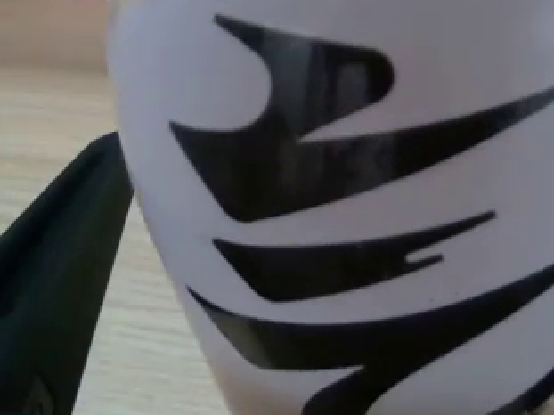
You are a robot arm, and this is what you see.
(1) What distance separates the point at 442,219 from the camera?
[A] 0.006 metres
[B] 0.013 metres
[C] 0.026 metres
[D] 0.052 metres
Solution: [D]
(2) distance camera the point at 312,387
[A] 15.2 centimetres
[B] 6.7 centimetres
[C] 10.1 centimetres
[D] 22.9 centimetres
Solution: [B]
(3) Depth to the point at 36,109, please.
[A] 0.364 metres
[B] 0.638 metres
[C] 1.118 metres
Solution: [A]
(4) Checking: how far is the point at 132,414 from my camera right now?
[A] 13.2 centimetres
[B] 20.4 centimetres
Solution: [B]
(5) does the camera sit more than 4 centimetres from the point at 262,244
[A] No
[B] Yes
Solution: [B]
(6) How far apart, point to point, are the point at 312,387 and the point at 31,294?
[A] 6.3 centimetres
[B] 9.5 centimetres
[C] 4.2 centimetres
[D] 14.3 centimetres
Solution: [C]
